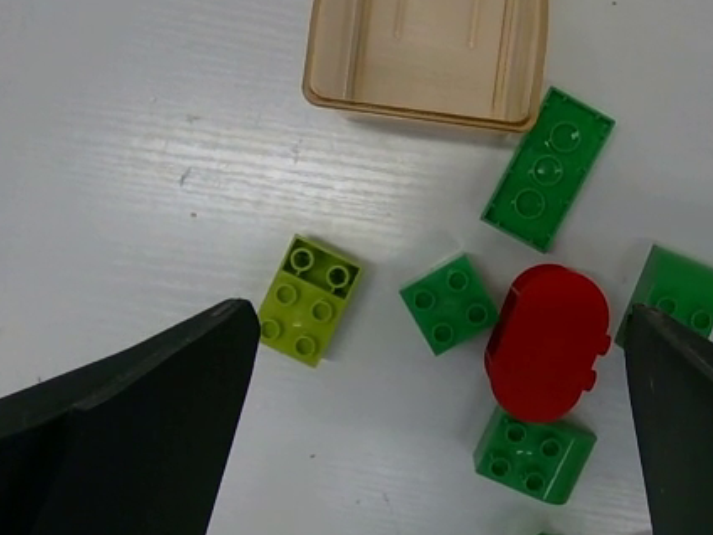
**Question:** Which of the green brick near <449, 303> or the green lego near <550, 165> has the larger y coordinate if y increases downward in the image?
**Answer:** the green brick

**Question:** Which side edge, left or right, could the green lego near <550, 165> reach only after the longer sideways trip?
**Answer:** left

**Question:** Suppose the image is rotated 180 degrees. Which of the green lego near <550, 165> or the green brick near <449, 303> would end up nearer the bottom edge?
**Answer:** the green lego

